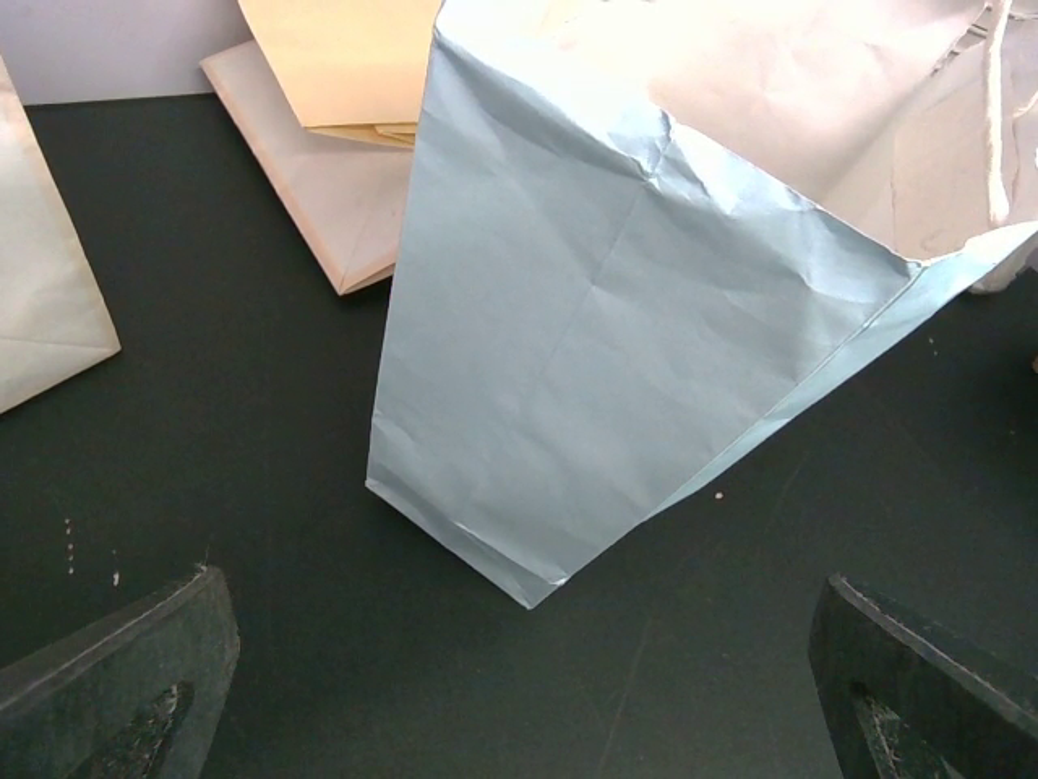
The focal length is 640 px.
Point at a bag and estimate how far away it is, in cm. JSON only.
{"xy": [636, 283], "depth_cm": 15.5}
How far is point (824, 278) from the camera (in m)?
0.127
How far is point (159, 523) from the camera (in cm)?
31.9
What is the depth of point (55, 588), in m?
0.292
